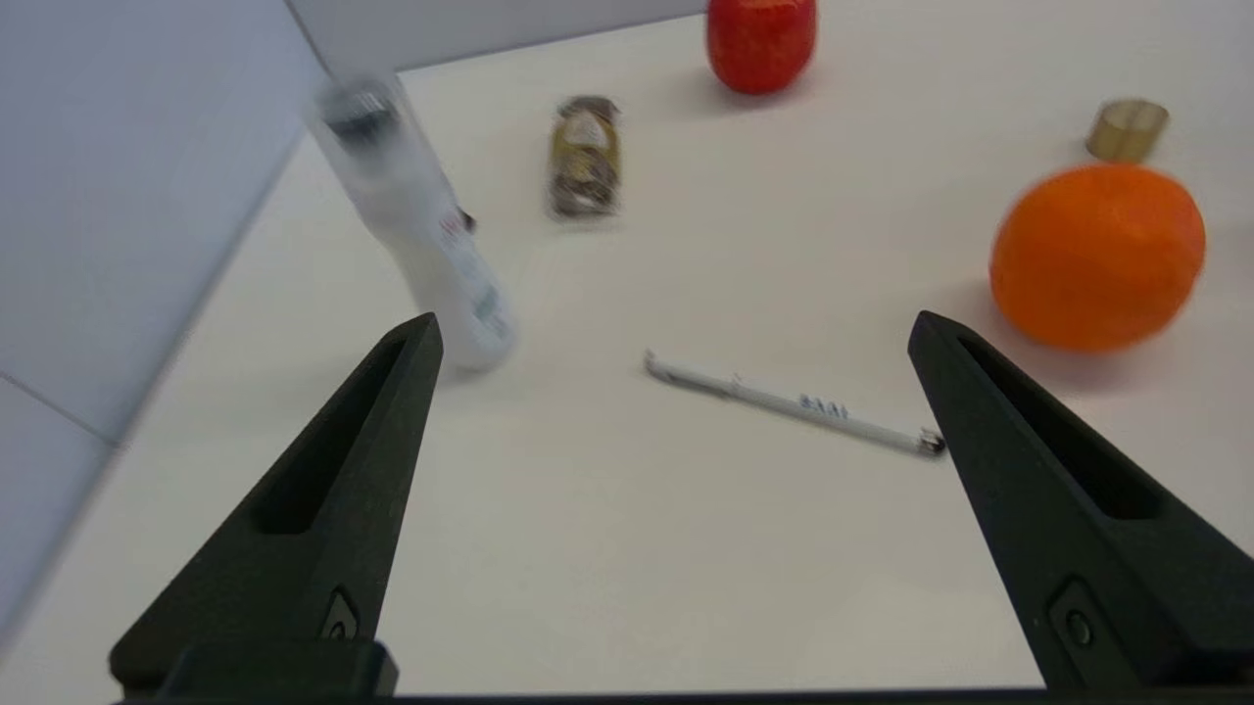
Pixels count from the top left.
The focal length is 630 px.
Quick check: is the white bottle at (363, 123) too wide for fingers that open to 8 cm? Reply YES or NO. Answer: NO
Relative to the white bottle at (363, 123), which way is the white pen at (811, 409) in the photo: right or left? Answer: Right
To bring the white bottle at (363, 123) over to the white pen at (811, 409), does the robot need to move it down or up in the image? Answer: Down
